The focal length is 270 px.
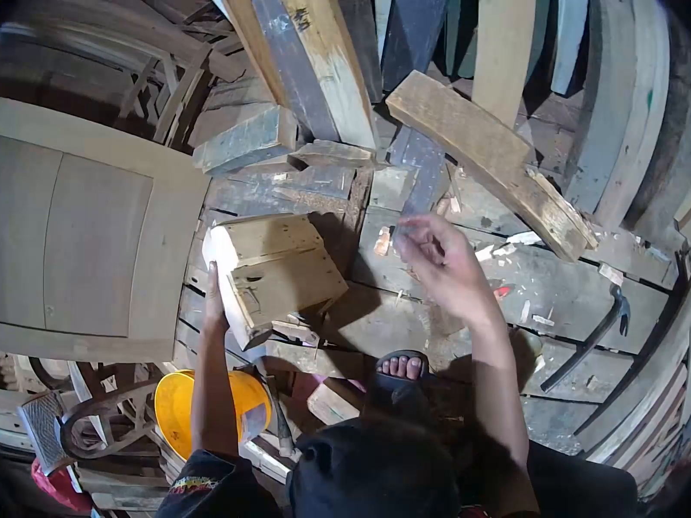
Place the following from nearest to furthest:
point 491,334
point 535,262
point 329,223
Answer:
point 491,334 < point 535,262 < point 329,223

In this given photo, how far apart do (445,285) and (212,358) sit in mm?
423

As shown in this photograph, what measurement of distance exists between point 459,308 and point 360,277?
37.6 cm

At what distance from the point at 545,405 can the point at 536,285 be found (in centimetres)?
30.6

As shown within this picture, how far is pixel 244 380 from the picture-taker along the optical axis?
0.651m

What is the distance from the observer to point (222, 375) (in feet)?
1.388

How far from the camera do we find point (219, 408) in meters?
0.363

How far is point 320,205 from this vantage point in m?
0.660

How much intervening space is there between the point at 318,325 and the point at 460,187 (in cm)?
47.2

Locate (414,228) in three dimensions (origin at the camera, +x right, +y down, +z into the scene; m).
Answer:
(0.087, -0.038, 0.327)

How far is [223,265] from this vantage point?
0.458 metres

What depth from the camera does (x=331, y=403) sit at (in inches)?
22.71

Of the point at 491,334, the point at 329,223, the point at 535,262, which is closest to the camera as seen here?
the point at 491,334

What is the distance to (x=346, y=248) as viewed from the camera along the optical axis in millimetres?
639

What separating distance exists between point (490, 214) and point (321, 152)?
0.409 m

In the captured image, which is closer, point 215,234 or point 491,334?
point 491,334

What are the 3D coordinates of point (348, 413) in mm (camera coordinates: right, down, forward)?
(10, 373, 563)

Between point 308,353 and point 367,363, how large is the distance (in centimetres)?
15.5

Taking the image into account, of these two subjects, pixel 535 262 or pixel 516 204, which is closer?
pixel 516 204

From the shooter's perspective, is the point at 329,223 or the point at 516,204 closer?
the point at 516,204

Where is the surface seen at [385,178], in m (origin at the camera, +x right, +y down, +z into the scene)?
(0.096, -0.192, 0.612)

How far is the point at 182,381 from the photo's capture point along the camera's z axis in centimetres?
59.1

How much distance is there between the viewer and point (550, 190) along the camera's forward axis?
389mm
